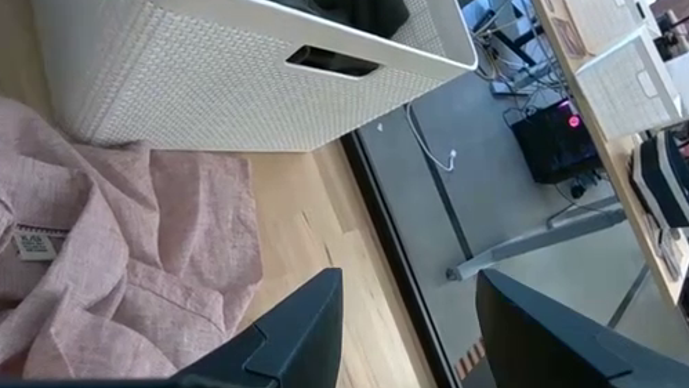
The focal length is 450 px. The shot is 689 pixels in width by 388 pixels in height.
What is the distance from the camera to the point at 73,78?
12.67 inches

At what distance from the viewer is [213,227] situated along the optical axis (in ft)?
1.359

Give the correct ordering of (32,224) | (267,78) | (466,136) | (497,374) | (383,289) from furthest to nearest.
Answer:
1. (466,136)
2. (383,289)
3. (267,78)
4. (32,224)
5. (497,374)

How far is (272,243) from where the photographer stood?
46.0 cm

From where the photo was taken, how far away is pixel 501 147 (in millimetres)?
3247

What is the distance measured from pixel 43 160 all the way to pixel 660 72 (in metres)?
1.694

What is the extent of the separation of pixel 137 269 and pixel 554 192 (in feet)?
12.499

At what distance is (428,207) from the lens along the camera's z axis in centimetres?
231.4

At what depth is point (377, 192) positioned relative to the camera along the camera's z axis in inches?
22.66

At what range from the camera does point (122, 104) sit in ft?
1.058

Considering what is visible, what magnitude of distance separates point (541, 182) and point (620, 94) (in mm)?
2093

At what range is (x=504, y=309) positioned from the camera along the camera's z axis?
8.6cm

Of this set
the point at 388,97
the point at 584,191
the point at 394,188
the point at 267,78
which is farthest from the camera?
the point at 584,191

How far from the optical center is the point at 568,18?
6.238ft

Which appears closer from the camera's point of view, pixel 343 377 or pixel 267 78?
pixel 267 78

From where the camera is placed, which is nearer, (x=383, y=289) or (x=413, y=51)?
(x=413, y=51)

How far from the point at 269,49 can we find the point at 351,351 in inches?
12.82

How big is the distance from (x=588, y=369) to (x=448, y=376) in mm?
534

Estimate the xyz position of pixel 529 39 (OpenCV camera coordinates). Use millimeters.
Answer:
(1566, -1306, 3727)

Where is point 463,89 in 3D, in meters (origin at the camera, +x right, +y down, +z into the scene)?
(0.843, -0.740, 3.146)

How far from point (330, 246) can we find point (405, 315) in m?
0.136

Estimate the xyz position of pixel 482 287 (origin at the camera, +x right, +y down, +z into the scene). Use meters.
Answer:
(0.032, 0.022, 0.101)

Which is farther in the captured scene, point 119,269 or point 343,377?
point 343,377
